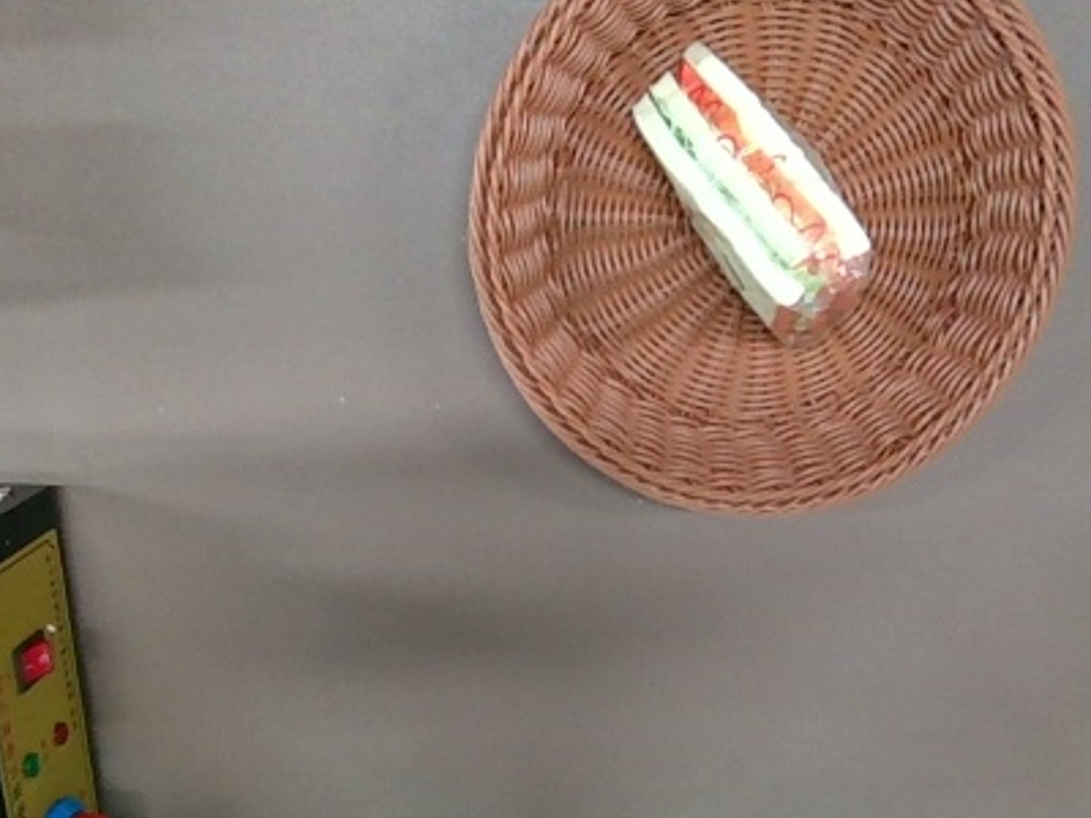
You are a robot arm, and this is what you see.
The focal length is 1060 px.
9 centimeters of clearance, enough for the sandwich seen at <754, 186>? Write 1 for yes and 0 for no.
1
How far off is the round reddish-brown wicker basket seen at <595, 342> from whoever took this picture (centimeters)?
57.2 centimeters.
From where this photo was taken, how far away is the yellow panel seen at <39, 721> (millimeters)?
590 millimeters.
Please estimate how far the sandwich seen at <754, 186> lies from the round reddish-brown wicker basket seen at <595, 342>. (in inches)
5.3 inches.
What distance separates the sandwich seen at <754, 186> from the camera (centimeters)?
46.7 centimeters.
